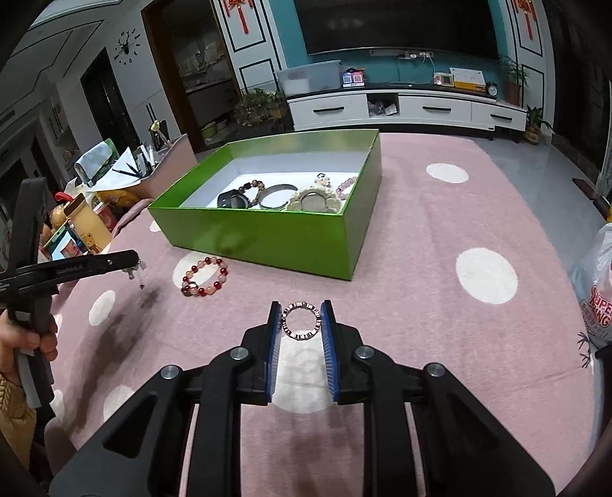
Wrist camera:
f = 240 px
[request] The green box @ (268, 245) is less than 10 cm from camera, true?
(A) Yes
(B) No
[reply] B
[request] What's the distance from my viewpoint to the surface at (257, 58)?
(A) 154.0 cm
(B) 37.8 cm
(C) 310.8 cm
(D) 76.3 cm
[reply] A
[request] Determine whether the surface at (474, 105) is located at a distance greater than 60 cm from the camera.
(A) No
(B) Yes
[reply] B
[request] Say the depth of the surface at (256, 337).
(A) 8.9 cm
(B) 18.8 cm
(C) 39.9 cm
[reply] A
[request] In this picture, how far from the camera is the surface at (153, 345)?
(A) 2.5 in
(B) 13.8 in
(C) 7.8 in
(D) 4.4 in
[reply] C
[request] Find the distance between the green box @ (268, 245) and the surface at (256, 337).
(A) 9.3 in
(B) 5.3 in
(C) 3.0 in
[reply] B
